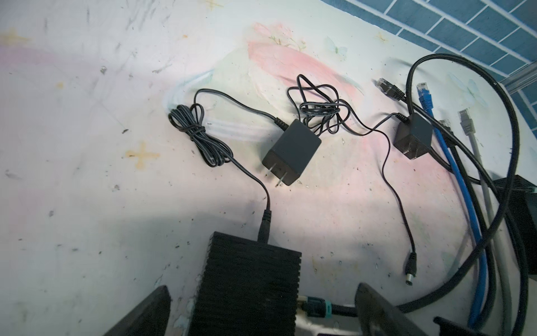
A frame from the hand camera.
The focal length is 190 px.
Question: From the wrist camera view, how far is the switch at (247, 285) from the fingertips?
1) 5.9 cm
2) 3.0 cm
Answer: 2)

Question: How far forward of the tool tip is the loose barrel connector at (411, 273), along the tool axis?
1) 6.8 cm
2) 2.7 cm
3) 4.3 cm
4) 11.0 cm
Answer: 1)

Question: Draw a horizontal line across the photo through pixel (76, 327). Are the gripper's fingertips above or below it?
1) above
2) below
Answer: 1)

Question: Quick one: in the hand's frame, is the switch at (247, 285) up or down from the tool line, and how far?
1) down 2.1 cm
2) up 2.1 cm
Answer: 1)

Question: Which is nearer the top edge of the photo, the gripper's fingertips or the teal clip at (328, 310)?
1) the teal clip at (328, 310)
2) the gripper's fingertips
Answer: 2)

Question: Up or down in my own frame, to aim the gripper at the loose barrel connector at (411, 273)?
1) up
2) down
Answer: 2)

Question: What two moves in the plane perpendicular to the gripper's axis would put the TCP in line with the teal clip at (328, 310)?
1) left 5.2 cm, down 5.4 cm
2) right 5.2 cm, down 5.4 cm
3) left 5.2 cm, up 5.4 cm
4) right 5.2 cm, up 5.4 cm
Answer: 2)

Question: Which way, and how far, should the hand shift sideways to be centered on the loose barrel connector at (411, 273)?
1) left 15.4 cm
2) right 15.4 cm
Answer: 2)

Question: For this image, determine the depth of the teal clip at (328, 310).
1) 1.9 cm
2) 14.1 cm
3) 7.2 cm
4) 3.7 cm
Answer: 2)

